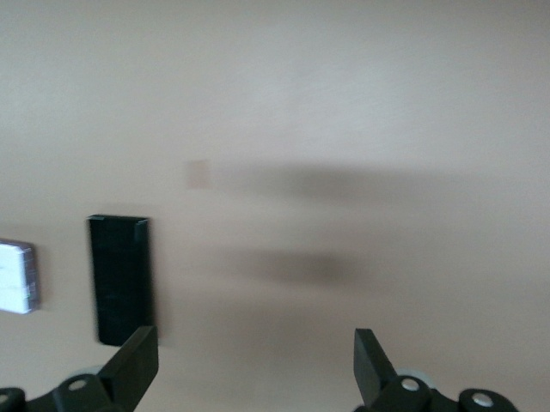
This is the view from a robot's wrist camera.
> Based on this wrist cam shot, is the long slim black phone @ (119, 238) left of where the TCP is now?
yes
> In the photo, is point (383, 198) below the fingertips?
No.
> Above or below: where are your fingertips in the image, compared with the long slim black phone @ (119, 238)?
The fingertips appear below the long slim black phone @ (119, 238) in the image.
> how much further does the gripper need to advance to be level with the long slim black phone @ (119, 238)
19.9 cm more.
